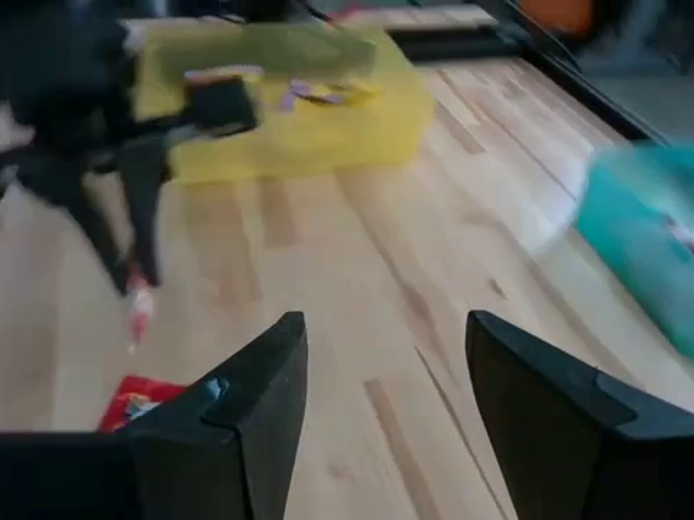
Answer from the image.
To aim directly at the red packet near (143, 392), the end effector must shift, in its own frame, down.
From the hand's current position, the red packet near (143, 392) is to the left.
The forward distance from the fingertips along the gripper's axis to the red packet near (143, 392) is 136 millimeters.
